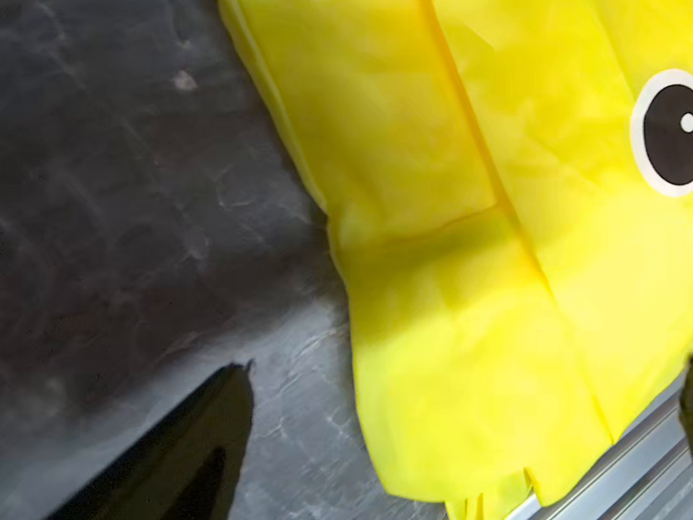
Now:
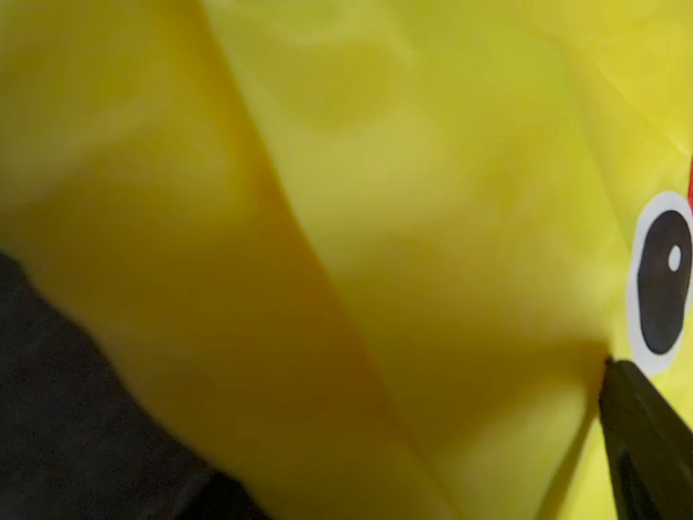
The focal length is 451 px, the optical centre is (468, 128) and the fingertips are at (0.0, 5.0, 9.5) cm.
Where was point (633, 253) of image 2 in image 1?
[639, 100]
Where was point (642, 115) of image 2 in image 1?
[654, 8]
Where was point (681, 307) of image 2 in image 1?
out of view
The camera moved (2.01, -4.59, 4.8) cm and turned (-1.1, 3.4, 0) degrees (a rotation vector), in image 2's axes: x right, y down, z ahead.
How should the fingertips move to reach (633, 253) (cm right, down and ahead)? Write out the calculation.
Same point in image 1: (639, 100)
Lens distortion: small
Corrected for the turn = (639, 100) rotated by (1.1, -3.4, 0) degrees = (609, 92)
Parallax in y = 92 − 253 = -161 px
Pixels from centre = 92 − 128 = -36 px
Depth = (focal length × move down − pixels from centre × move ahead) ÷ parallax = (451 × (-4.59) − (-36) × 4.8) ÷ (-161) = (-2070.09 − (-172.8)) ÷ (-161) = -1897.29 ÷ (-161) = 11.8 cm
Right of the camera ≈ 4.3 cm
Down from the camera ≈ 3.1 cm
Offset = (right, down, depth) − fingertips = (4.3, 3.1, 11.8) − (0.0, 5.0, 9.5) = (4.3, -1.9, 2.3) cm
Would the fingertips close on that exact spot? no
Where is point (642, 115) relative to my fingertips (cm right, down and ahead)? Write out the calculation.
Same point in image 1: (654, 8)
Lens distortion: small, but non-square pixels can throw off triangulation
Depth ≈ 11.4 cm
Right of the camera = (x − centre x) × depth ÷ focal length = (642 − 468) × 11.4 ÷ 451 = 4.4 cm
Down from the camera = (y − centre y) × depth ÷ focal length = (115 − 128) × 11.4 ÷ 451 = -0.3 cm
Offset = (right, down, depth) − fingertips = (4.4, -0.3, 11.4) − (0.0, 5.0, 9.5) = (4.4, -5.3, 1.9) cm
Would the fingertips close on that exact spot? no
